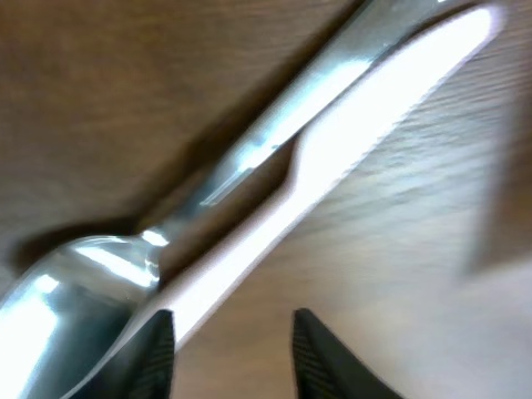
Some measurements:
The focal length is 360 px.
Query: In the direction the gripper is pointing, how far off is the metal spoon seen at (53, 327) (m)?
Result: approx. 0.008 m
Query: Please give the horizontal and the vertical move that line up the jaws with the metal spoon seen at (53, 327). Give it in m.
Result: 0.054 m to the left, then 0.009 m down
